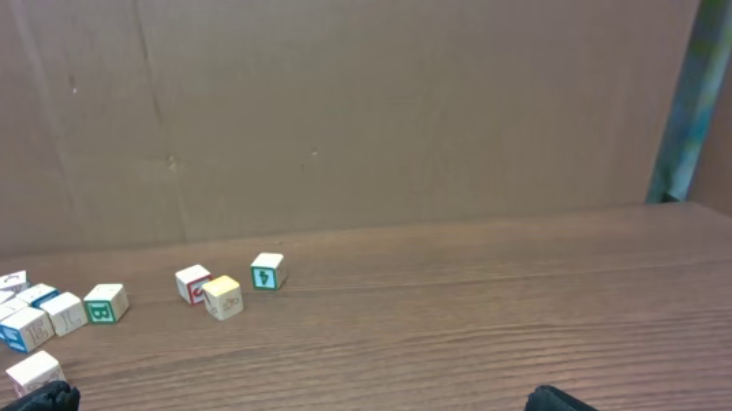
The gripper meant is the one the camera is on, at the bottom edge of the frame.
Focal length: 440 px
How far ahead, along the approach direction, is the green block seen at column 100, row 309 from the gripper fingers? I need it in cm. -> around 31.6 cm
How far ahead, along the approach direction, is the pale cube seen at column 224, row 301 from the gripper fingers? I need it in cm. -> around 31.3 cm
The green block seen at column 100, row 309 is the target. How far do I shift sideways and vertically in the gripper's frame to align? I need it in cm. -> 22.3 cm left, 18.1 cm down
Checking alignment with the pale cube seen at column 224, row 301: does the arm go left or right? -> left
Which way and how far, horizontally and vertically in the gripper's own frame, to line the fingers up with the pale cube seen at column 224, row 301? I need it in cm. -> 9.2 cm left, 16.8 cm down
